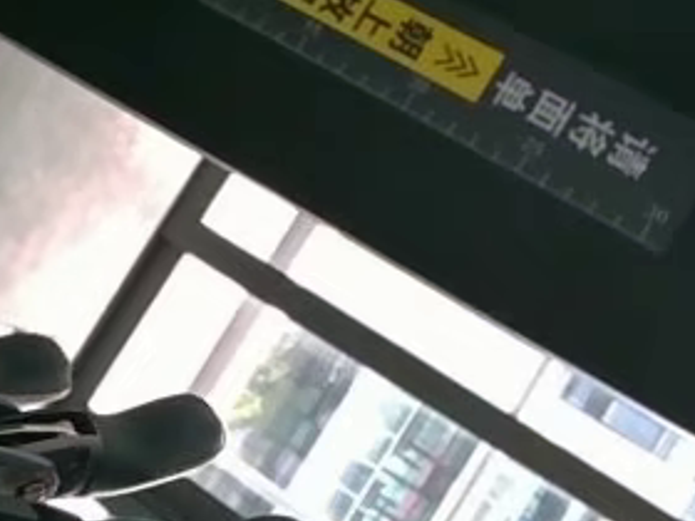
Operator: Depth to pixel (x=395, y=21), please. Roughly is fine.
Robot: 42 cm from the camera.
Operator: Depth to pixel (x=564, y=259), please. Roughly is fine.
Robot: 40 cm from the camera.
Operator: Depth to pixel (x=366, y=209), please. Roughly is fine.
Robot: 41 cm from the camera.
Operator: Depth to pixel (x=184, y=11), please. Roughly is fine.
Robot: 43 cm from the camera.
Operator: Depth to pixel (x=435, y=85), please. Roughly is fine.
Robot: 41 cm from the camera.
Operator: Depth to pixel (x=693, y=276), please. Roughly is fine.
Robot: 39 cm from the camera.
